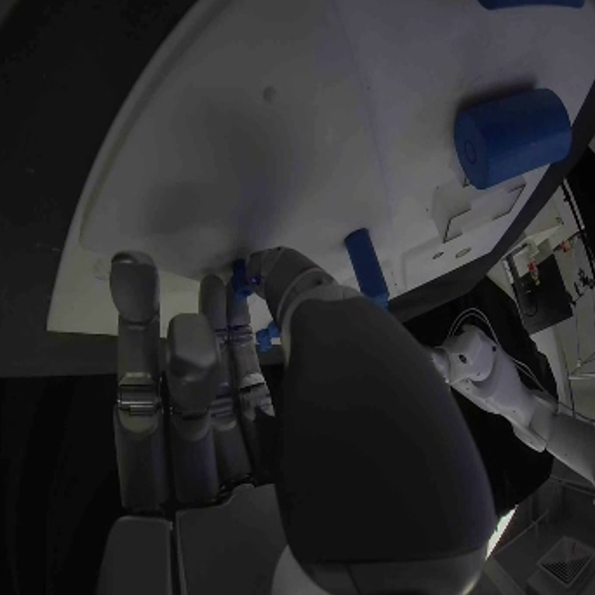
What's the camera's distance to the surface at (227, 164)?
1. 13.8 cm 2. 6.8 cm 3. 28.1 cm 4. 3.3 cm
2. 6.8 cm
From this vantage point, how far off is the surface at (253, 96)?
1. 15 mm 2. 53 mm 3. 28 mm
2. 53 mm
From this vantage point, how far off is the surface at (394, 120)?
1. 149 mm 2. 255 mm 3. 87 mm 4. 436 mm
3. 87 mm
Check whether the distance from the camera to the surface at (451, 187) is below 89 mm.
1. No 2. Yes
1. No
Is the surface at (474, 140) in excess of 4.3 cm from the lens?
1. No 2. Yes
2. Yes
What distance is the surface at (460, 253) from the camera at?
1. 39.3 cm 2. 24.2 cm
2. 24.2 cm
